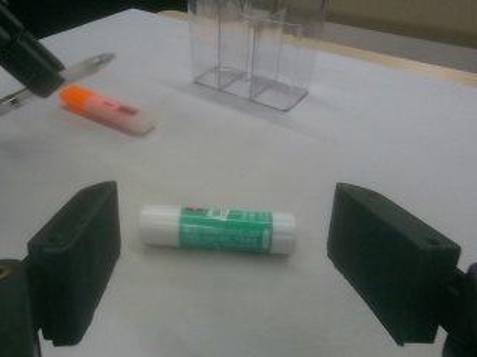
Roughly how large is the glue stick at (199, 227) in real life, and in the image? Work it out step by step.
Actual size: about 9.5 cm
Edge pixels: (139, 223), (296, 234)
Size in pixels = sqrt((296 - 139)^2 + (234 - 223)^2) = 157 px
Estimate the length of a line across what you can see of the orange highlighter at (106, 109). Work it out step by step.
Actual size: about 2.5 cm
Edge pixels: (102, 121), (111, 99)
Size in pixels = sqrt((111 - 102)^2 + (121 - 99)^2) = 24 px
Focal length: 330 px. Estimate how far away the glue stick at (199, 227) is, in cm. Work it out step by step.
Distance = focal length * actual size / size in pixels = 330 * 9.5 / 157 = 20.0 cm
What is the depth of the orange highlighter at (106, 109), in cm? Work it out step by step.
Distance = focal length * actual size / size in pixels = 330 * 2.5 / 24 = 34.4 cm
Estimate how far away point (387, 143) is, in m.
0.293
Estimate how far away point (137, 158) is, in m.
0.287
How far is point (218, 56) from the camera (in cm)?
34.8
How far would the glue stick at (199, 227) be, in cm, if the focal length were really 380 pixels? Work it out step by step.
Distance = focal length * actual size / size in pixels = 380 * 9.5 / 157 = 23.0 cm
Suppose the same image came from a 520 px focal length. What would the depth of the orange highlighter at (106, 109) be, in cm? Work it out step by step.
Distance = focal length * actual size / size in pixels = 520 * 2.5 / 24 = 54.2 cm
